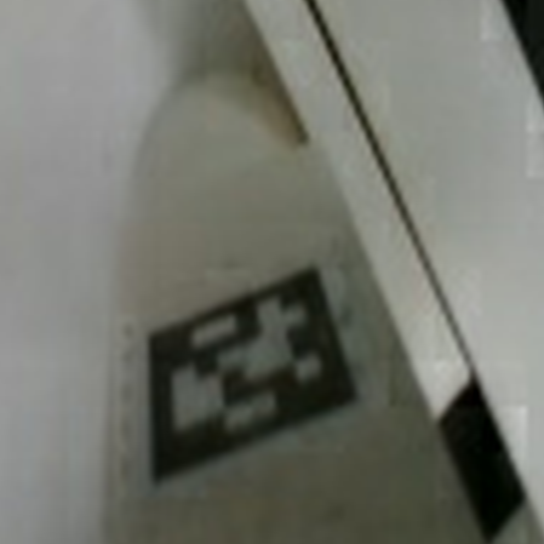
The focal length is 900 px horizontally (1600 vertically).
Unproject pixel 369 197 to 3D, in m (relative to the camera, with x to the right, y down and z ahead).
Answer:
(0.014, -0.006, 0.132)

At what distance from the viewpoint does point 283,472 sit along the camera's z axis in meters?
0.083

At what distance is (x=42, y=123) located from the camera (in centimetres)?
15.0

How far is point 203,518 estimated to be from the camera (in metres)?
0.081

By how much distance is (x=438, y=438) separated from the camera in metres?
0.082

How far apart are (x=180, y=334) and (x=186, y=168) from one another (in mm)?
33

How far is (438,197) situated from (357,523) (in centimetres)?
6.1

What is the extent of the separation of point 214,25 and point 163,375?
0.060 m

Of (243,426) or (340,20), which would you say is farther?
(340,20)

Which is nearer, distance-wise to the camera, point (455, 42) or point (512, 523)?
point (455, 42)

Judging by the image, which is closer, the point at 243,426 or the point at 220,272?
the point at 243,426

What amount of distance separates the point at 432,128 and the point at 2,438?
0.083 meters

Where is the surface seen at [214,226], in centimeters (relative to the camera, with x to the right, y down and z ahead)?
(-0.8, -0.3, 11.9)

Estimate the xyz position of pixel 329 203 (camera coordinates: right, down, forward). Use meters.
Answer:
(0.007, -0.005, 0.116)

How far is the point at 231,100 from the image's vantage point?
5.67 inches

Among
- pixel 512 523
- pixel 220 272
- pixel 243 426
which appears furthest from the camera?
pixel 512 523

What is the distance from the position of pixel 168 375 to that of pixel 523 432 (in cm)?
6.7

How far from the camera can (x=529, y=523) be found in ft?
0.575

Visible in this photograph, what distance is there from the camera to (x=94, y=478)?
16.5 centimetres

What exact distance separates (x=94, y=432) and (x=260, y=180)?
55 mm

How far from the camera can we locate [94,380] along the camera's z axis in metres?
0.161

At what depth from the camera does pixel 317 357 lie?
94 mm

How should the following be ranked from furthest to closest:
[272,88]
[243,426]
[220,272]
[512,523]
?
[512,523], [272,88], [220,272], [243,426]
